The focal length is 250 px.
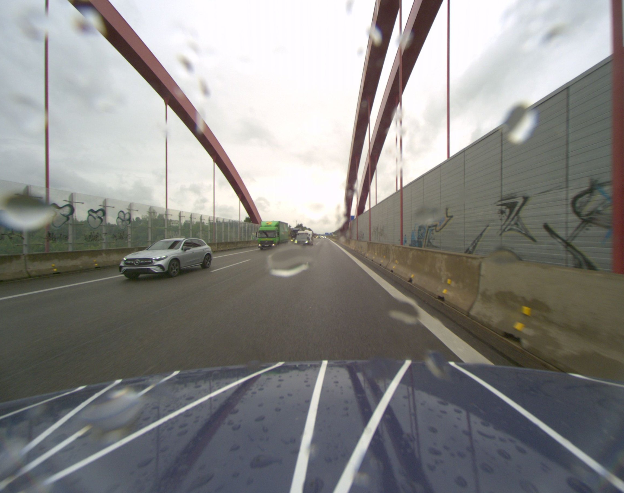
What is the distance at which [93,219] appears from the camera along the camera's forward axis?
15.3 metres

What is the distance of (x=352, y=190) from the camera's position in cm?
4121

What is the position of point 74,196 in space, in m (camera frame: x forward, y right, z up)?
(14.13, -12.85, 2.72)

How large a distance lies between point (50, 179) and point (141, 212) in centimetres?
506

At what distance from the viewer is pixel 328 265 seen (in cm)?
1368

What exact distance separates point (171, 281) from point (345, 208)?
39778 mm

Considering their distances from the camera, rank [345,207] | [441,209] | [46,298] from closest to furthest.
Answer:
[46,298]
[441,209]
[345,207]

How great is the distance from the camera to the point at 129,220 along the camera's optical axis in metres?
17.8

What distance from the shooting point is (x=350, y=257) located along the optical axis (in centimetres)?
1776

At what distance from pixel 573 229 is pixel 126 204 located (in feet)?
72.6

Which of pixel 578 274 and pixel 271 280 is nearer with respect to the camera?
pixel 578 274

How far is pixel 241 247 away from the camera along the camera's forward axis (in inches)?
1441

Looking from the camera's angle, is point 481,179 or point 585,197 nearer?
point 585,197

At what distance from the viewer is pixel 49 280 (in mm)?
11736

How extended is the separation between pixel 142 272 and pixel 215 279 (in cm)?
269

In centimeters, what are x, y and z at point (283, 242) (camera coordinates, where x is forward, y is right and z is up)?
(3545, -390, 56)

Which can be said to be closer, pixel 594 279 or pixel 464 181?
pixel 594 279

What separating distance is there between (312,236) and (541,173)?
3454 cm

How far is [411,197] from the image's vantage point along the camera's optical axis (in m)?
14.8

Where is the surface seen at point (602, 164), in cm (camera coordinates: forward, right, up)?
(419, 536, 151)

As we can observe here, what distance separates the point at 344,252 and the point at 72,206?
18.1m

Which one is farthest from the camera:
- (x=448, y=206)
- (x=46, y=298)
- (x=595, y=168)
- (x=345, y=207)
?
(x=345, y=207)

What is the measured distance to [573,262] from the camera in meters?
4.83
